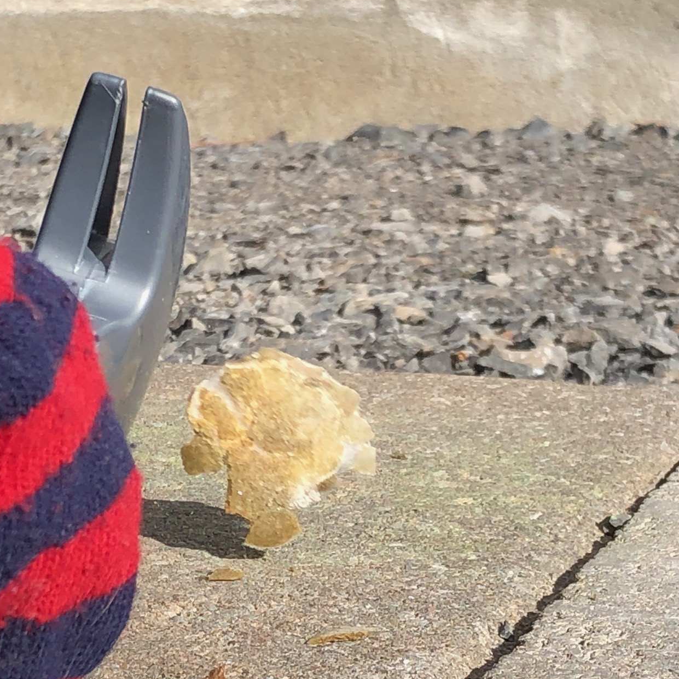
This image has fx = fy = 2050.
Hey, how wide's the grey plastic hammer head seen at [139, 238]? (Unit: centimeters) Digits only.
3.4
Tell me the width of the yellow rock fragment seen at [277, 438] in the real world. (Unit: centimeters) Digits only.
4.7
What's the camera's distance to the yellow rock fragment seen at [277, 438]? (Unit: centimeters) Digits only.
52.0
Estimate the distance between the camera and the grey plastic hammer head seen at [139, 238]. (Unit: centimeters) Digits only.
47.6
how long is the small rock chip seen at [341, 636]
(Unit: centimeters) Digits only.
1.6
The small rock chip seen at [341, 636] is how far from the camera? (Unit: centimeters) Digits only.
47.2
